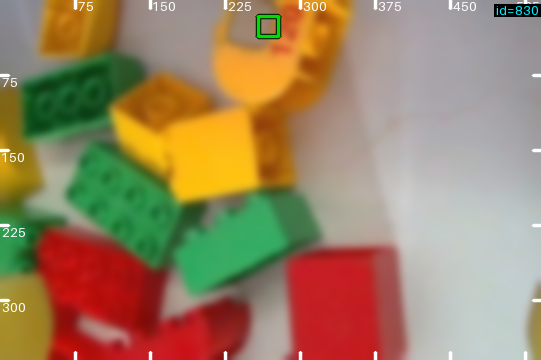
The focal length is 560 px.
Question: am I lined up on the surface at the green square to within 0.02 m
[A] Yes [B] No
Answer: A

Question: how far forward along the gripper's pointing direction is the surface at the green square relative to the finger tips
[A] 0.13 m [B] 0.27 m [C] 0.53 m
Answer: A

